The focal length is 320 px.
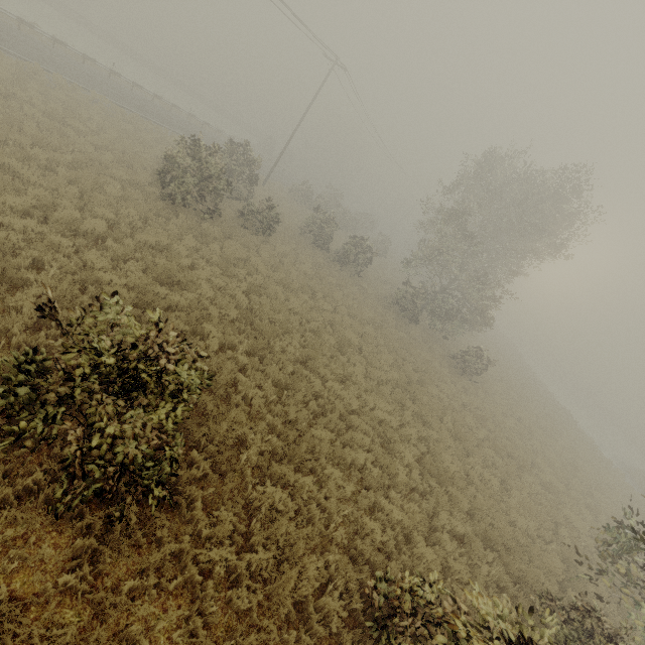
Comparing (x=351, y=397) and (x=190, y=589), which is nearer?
(x=190, y=589)

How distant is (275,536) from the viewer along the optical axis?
593 centimetres

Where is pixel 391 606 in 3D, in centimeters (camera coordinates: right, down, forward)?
(116, 477, 543)

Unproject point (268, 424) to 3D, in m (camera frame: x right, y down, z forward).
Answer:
(-1.36, 2.59, 8.16)

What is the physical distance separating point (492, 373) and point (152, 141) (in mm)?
31084

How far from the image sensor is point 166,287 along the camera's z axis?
31.2 feet

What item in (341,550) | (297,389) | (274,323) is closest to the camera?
(341,550)

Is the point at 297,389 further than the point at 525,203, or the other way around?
the point at 525,203

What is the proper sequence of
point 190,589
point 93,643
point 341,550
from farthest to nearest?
point 341,550
point 190,589
point 93,643

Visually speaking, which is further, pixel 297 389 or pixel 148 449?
pixel 297 389

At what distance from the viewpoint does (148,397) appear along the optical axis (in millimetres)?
4422

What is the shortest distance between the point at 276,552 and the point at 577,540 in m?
13.5

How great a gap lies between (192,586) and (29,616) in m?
1.91

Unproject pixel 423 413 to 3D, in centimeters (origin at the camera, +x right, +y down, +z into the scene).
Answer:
(413, 372, 1316)

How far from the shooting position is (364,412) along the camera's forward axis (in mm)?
10734

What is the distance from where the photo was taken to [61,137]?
12.4 meters

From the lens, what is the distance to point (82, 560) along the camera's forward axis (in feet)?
14.0

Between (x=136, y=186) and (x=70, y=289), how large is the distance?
8.79 m

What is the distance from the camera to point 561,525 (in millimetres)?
12820

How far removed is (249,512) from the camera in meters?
6.09

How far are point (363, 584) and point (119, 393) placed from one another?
18.8ft
